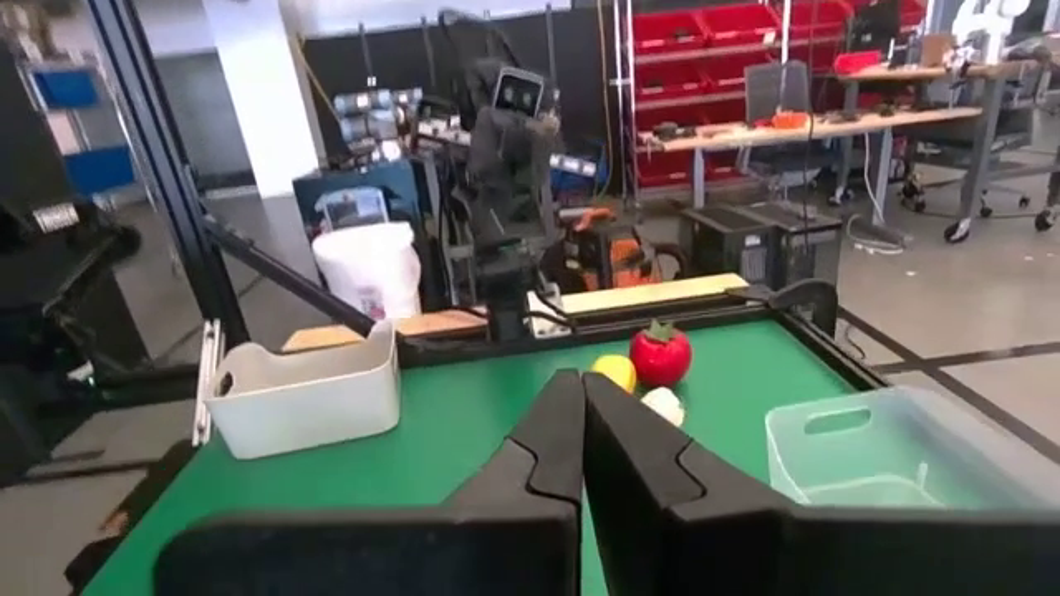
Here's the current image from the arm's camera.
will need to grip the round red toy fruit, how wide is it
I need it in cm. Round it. 7
